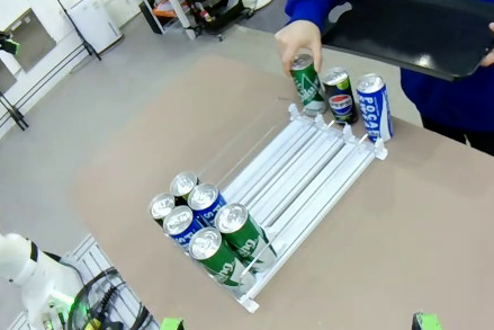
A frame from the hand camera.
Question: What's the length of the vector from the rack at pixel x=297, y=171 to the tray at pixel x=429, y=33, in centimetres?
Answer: 38.6cm

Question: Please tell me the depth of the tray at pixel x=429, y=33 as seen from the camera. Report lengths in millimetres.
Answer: 754mm

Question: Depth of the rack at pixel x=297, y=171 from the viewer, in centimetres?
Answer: 78.3cm

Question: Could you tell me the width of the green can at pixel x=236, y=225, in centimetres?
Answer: 5.1cm

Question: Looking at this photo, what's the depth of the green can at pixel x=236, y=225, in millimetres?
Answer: 568mm

